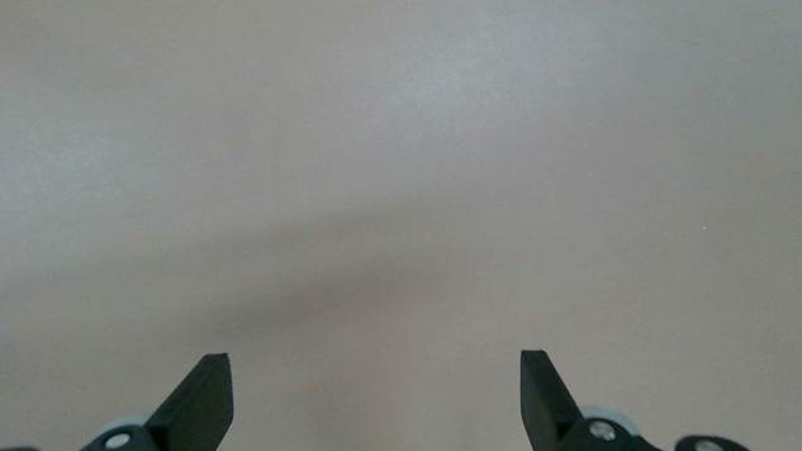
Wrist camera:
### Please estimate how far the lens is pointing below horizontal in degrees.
about 80°

